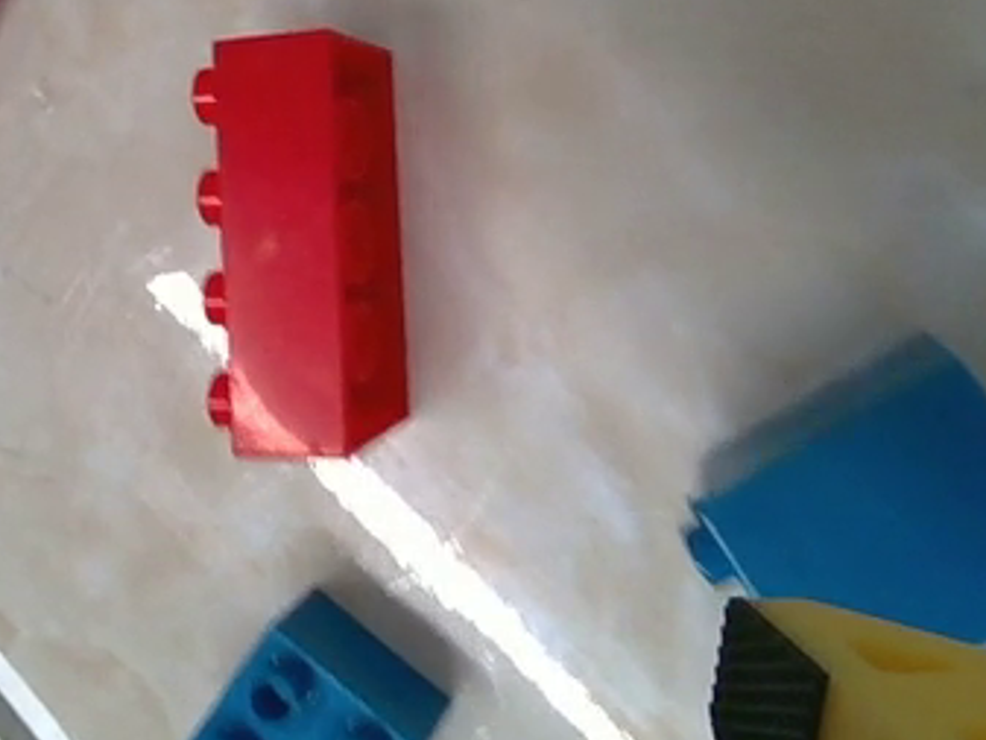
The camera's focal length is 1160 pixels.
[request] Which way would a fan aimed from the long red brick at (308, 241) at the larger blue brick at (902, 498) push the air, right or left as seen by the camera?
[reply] Right.
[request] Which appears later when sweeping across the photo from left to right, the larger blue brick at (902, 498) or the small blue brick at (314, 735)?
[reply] The larger blue brick.
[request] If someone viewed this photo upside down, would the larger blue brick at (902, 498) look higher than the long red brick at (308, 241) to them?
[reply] Yes.
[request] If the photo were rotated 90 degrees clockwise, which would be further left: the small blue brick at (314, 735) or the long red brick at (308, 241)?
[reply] The small blue brick.
